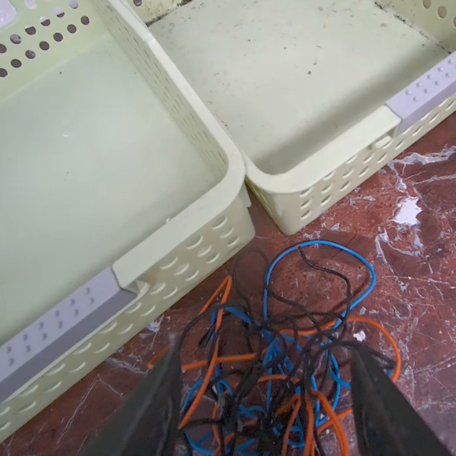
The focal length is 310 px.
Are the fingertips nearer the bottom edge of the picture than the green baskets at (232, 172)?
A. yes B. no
A
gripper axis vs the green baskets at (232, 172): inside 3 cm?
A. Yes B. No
B
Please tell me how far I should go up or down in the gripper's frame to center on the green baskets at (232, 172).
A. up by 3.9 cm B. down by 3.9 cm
A
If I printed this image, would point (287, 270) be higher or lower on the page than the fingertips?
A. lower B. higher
B
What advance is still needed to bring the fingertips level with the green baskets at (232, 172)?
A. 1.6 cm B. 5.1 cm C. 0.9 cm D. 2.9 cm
B
